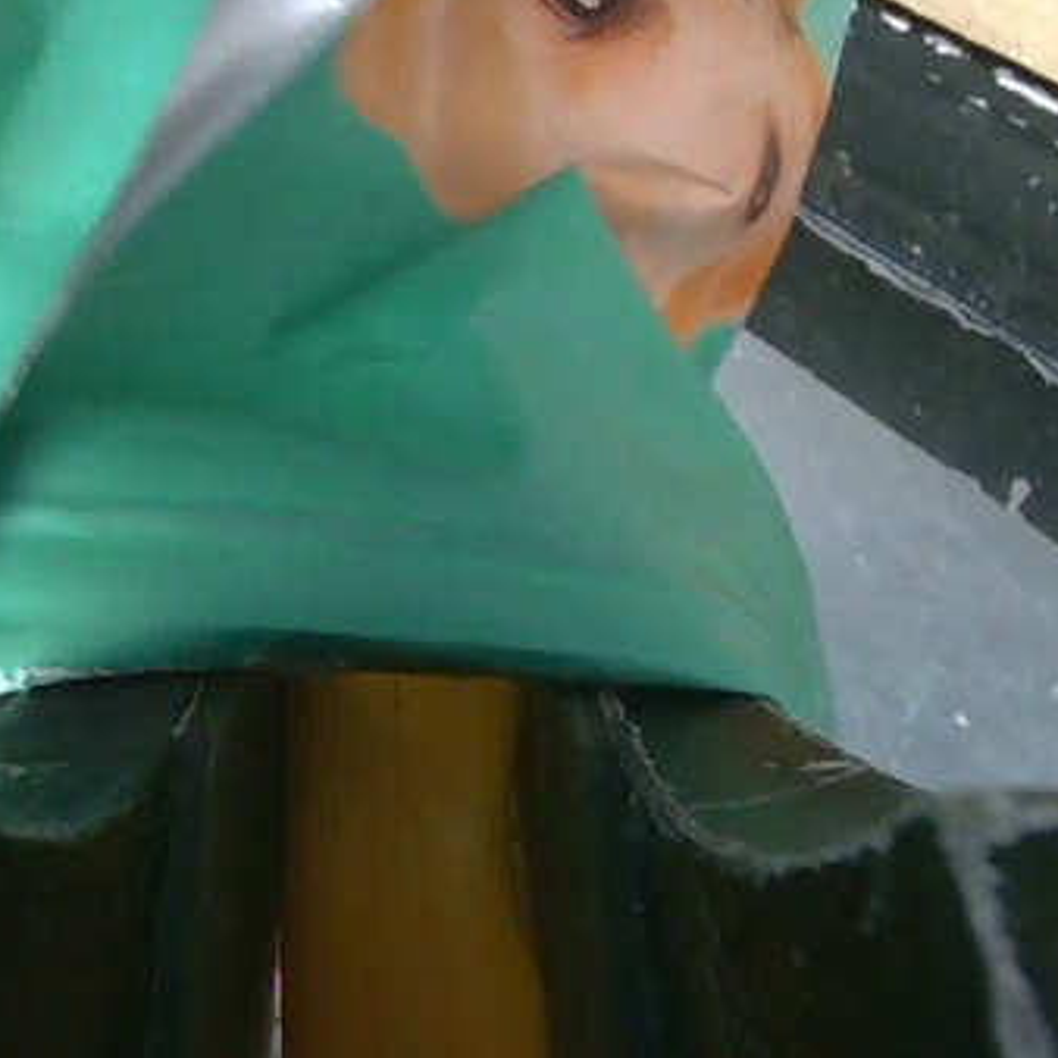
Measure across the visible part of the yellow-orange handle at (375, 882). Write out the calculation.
Actual span ≈ 1.7 cm
Edges: (289, 882), (524, 882)
Apparent span = 524 − 289 = 235 px
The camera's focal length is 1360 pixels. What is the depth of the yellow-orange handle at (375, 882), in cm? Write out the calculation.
Depth = focal length × actual span ÷ apparent span = 1360 × 1.7 ÷ 235 = 9.8 cm
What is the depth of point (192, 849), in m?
0.071
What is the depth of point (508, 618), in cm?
9.8
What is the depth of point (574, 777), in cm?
8.6
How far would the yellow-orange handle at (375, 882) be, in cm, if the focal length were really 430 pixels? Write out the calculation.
Depth = focal length × actual span ÷ apparent span = 430 × 1.7 ÷ 235 = 3.1 cm
